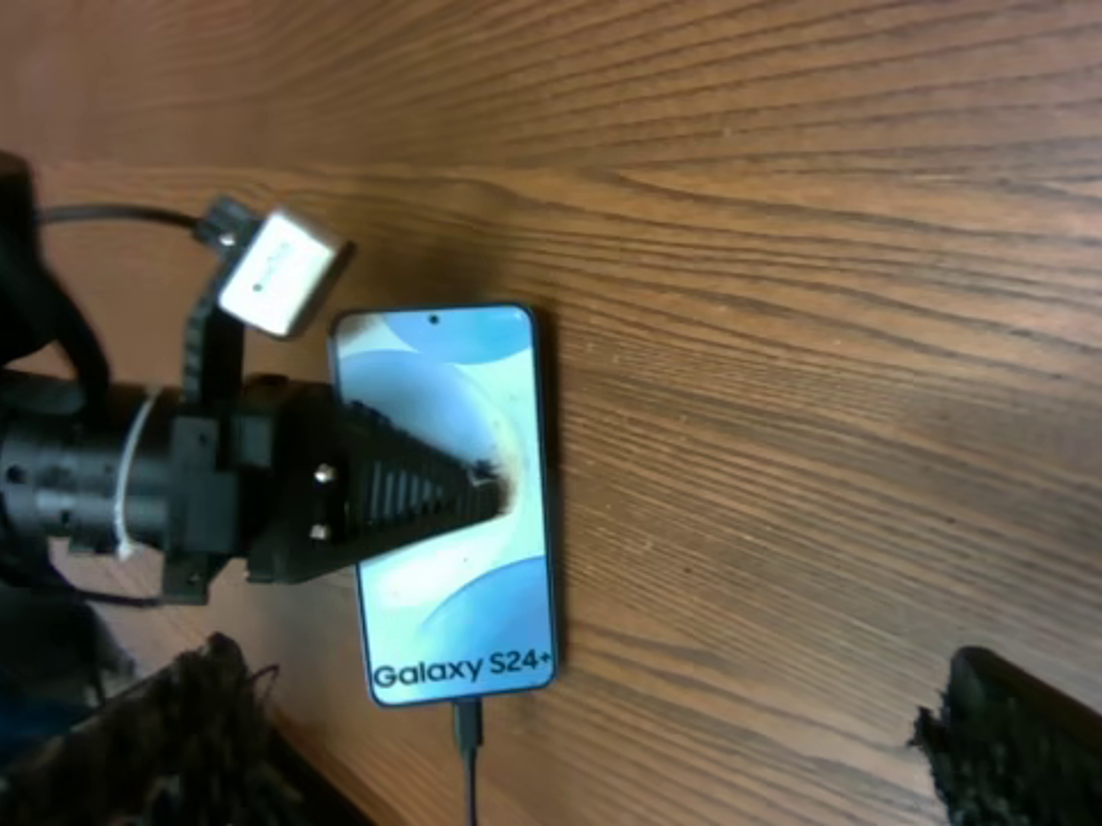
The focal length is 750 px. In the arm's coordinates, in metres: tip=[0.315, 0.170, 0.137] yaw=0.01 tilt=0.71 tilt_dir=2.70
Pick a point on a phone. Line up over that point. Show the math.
Phone: at (432, 365)
Spot straight below the gripper: (934, 477)
Offset right in the picture ≈ -0.168 m
Offset up in the picture ≈ 0.025 m
Picture right, in the arm's axes = (cos(yaw), sin(yaw)) = (cos(0.01), sin(0.01)) = (1.000, 0.010)
Picture up, in the arm's axes = (-sin(yaw), cos(yaw)) = (-0.010, 1.000)
Move = offset right · picture right + offset up · picture up = -0.168 · (1.000, 0.010) + 0.025 · (-0.010, 1.000) = (-0.168, 0.023) m
New position = tip + move = (0.315, 0.170) + (-0.168, 0.023) = (0.147, 0.193) m
Distance to move = √((-0.168)² + 0.023²) = 0.170 m
Lined up already (within 0.02 m)? 0.170 ≥ 0.02, so no
